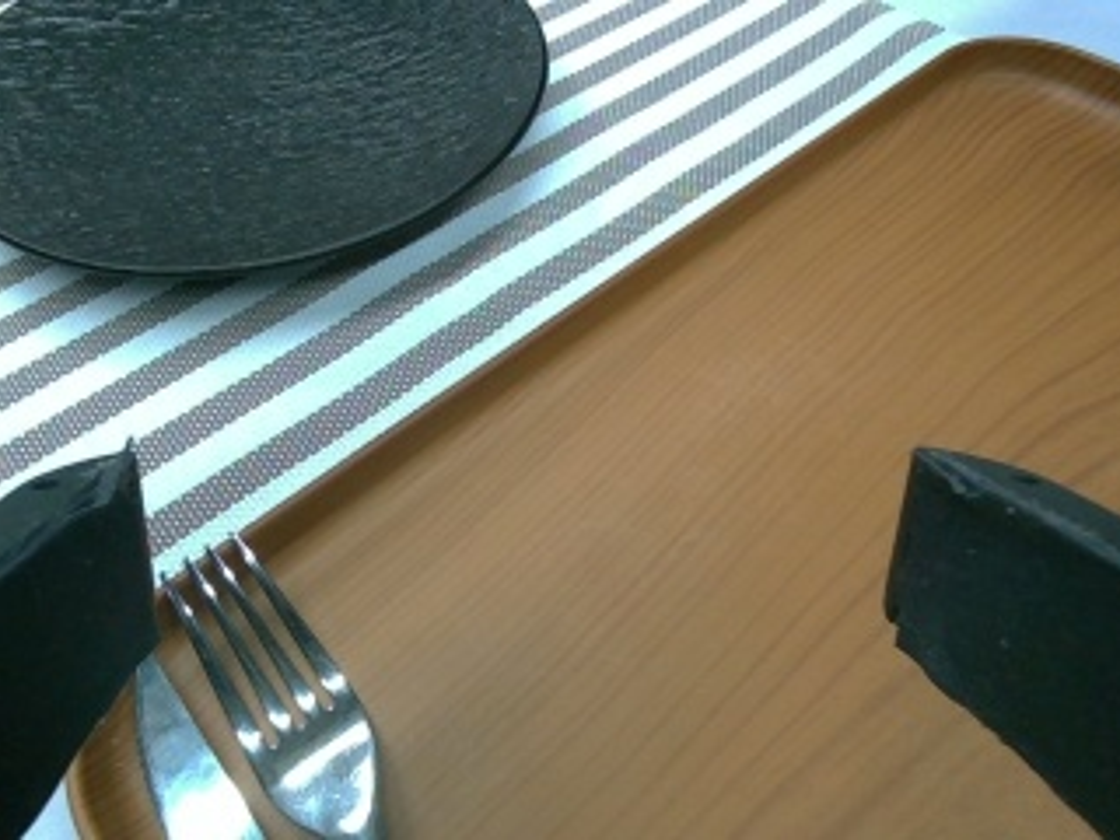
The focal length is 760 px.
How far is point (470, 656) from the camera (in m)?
0.16
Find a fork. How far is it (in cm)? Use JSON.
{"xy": [313, 757], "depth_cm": 15.0}
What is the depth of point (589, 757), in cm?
15.1
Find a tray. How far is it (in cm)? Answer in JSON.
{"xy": [586, 568], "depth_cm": 17.4}
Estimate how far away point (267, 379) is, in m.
0.21
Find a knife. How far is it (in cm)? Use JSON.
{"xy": [197, 796], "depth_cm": 14.5}
